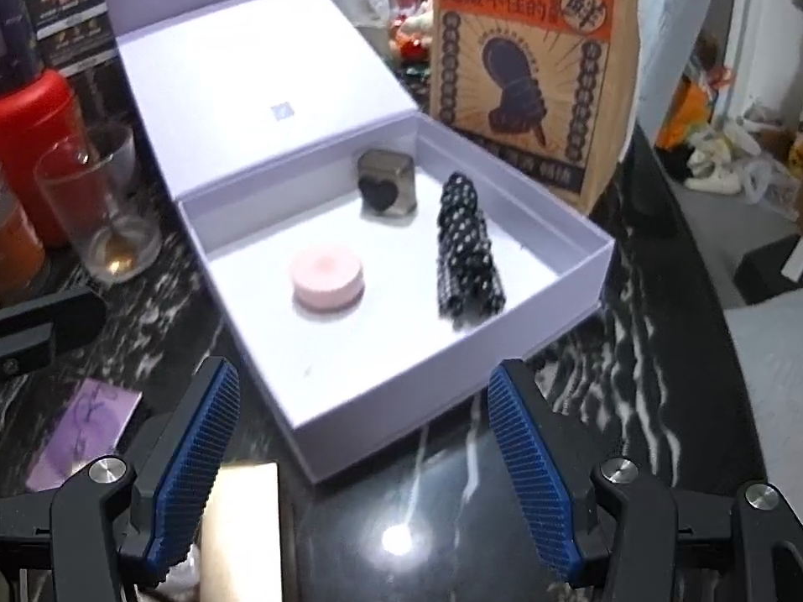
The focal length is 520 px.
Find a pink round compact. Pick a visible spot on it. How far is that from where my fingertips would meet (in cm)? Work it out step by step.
Where the fingertips would meet: pixel (368, 372), depth ≈ 12.9 cm
Pink round compact: pixel (326, 279), depth ≈ 34.3 cm
Forward = object depth − fingertip depth = 34.3 − 12.9 = 21.4 cm
Right of the fingertips ≈ -2.6 cm
Down from the fingertips ≈ -0.4 cm
Straight-line distance = √(forward² + right² + down²) = √(21.4² + (-2.6)² + (-0.4)²) = 21.6 cm
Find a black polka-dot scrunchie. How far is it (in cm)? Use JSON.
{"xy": [465, 255], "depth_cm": 31.7}
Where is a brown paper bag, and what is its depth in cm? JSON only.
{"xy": [530, 60], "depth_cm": 35.7}
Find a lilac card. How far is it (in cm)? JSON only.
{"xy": [86, 430], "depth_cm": 26.9}
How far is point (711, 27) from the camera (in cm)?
173.3
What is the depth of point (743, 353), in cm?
56.1
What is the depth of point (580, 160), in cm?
37.0
